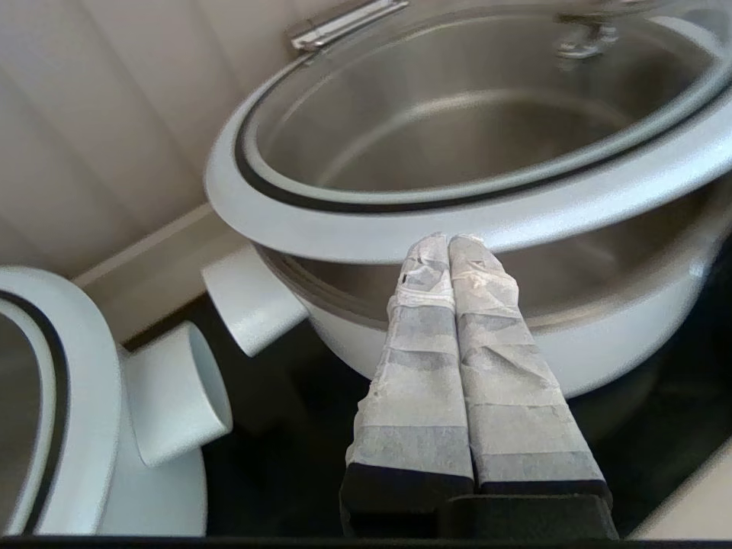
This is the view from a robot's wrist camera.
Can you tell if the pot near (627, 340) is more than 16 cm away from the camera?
yes

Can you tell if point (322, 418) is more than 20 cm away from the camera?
yes

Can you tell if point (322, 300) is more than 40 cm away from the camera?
no

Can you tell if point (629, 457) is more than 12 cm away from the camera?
yes

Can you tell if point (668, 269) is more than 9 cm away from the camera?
yes

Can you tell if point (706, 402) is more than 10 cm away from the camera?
yes

